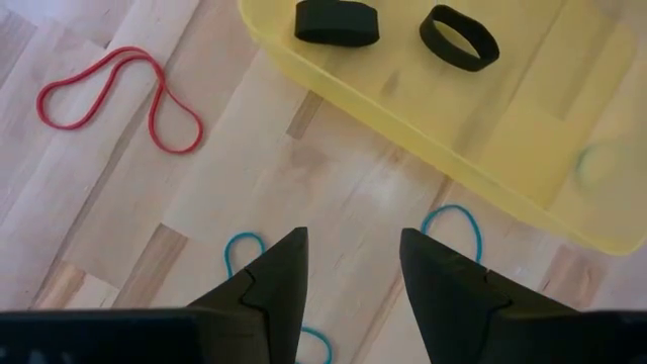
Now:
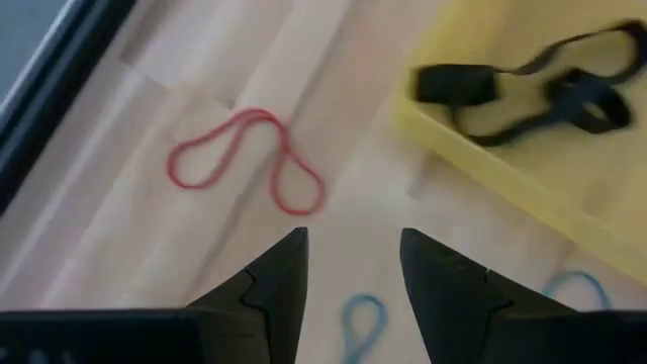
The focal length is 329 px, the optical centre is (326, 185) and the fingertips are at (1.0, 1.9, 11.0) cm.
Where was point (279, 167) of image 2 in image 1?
[157, 107]
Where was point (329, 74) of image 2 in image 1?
[207, 13]
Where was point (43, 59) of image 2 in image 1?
out of view
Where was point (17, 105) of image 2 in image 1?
out of view
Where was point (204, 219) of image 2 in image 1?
[80, 161]
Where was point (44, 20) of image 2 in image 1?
out of view
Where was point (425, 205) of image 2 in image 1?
[304, 143]
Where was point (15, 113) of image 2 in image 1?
out of view
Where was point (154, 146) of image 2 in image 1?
[22, 85]
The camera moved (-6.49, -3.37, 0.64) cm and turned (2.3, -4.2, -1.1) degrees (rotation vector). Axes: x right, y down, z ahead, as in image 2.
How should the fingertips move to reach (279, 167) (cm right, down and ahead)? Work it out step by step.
Match in image 1: (157, 107)
Lens distortion: small
Corrected for the turn = (157, 107) rotated by (-2.3, 4.2, 1.1) degrees = (189, 120)
Parallax in x = 189 - 279 = -90 px
Pixels from centre = 189 - 326 = -137 px
Depth = (focal length * move right - pixels from centre * move ahead) / parallax = (329 * (-6.49) - (-137) * 0.64) / (-90) = (-2135.21 - (-87.68)) / (-90) = -2047.53 / (-90) = 22.8 cm
Right of the camera = (x - centre x) * depth / focal length = (279 - 326) * 22.8 / 329 = -3.3 cm
Down from the camera = (y - centre y) * depth / focal length = (167 - 185) * 22.8 / 329 = -1.2 cm
Offset = (right, down, depth) - fingertips = (-3.3, -1.2, 22.8) - (1.0, 1.9, 11.0) = (-4.3, -3.1, 11.8) cm
Would closing now pinch that exact spot? no
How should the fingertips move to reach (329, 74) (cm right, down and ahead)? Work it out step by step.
Match in image 1: (207, 13)
Lens distortion: small
Corrected for the turn = (207, 13) rotated by (-2.3, 4.2, 1.1) degrees = (239, 31)
Parallax in x = 239 - 329 = -90 px
Pixels from centre = 239 - 326 = -87 px
Depth = (focal length * move right - pixels from centre * move ahead) / parallax = (329 * (-6.49) - (-87) * 0.64) / (-90) = (-2135.21 - (-55.68)) / (-90) = -2079.53 / (-90) = 23.1 cm
Right of the camera = (x - centre x) * depth / focal length = (329 - 326) * 23.1 / 329 = 0.2 cm
Down from the camera = (y - centre y) * depth / focal length = (74 - 185) * 23.1 / 329 = -7.8 cm
Offset = (right, down, depth) - fingertips = (0.2, -7.8, 23.1) - (1.0, 1.9, 11.0) = (-0.8, -9.7, 12.1) cm
Would closing now pinch that exact spot? no
